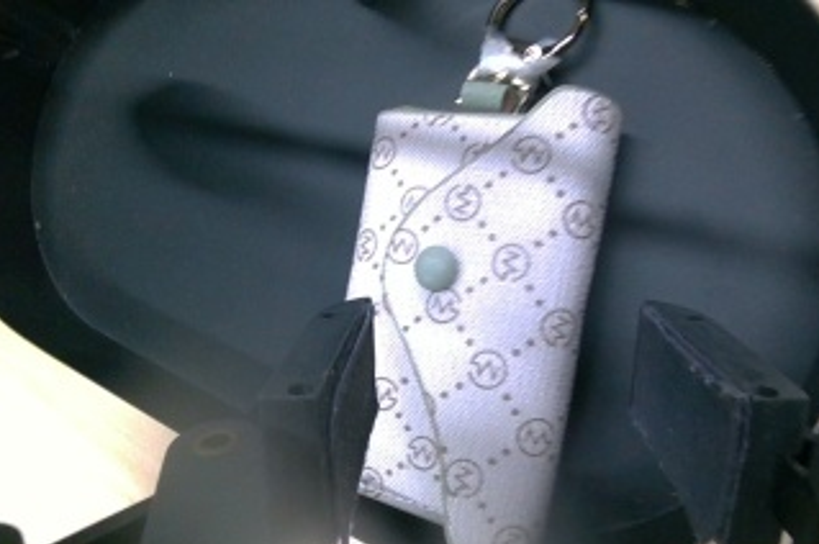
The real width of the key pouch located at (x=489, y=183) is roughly 5.4 centimetres.
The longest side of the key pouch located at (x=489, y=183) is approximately 9.8 centimetres.
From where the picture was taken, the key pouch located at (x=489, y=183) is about 12.7 centimetres away.
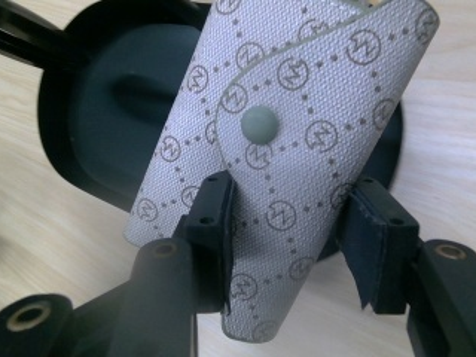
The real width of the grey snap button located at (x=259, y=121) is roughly 1.1 centimetres.
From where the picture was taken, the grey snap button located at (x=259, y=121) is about 8.9 centimetres away.
